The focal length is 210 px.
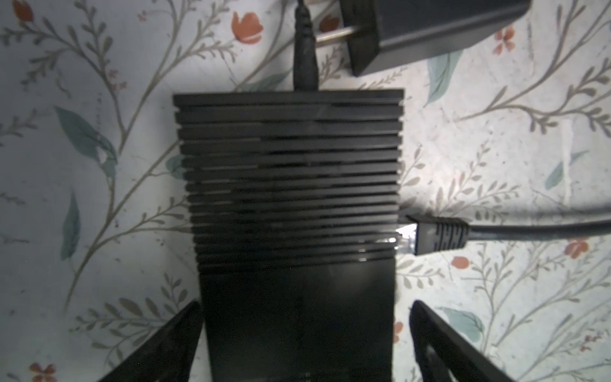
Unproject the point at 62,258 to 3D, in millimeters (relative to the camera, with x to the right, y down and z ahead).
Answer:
(-101, 26, 89)

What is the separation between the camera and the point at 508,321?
0.11 metres

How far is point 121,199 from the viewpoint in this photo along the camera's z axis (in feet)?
0.29

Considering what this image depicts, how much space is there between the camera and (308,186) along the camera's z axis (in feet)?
0.22

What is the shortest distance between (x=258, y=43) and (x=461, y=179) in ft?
0.34

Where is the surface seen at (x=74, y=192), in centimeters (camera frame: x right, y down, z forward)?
(-9.2, 0.1, 8.5)

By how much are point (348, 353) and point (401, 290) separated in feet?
0.14

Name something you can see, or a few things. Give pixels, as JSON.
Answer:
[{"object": "switch", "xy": [290, 185]}]

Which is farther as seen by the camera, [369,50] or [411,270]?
[411,270]

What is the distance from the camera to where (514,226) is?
91 millimetres

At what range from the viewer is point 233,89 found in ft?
0.28

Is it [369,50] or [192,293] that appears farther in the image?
[192,293]

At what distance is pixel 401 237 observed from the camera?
0.09 metres

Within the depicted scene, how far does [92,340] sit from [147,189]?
0.231 feet

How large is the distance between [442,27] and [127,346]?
6.70 inches

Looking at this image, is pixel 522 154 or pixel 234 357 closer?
pixel 234 357

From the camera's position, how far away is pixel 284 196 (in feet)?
0.21

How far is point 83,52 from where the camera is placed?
0.08m
